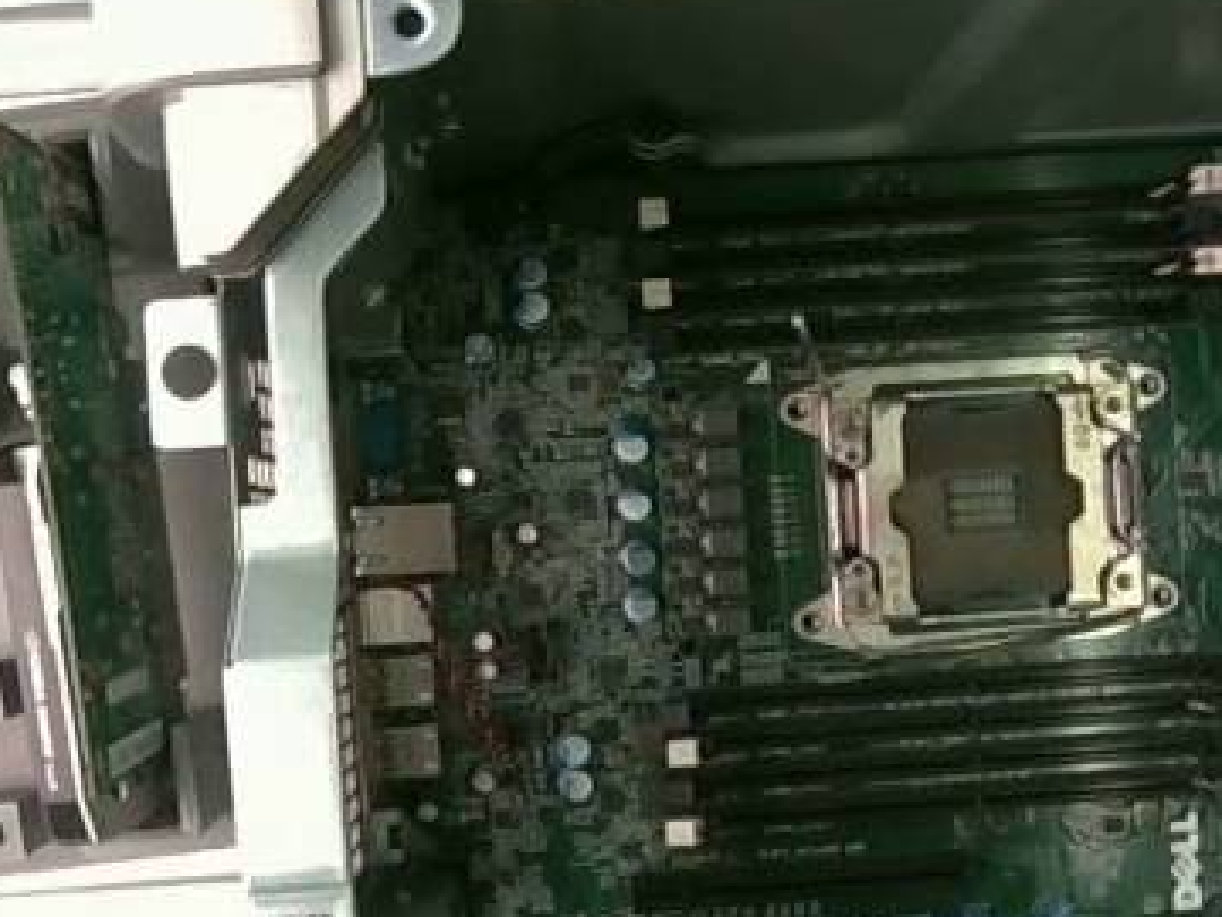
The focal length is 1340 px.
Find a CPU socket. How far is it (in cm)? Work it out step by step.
Position in the image: (986, 524)
Edge pixels: (825, 515), (1141, 494)
Size in pixels = √((1141 − 825)² + (515 − 494)²) = 317 px
Actual size ≈ 8.4 cm
Depth = focal length × actual size / size in pixels = 1340 × 8.4 / 317 = 35.5 cm
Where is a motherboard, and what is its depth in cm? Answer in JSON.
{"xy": [924, 592], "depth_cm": 35.1}
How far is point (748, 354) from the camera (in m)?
0.352
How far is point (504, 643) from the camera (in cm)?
35.2
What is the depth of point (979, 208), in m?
0.350
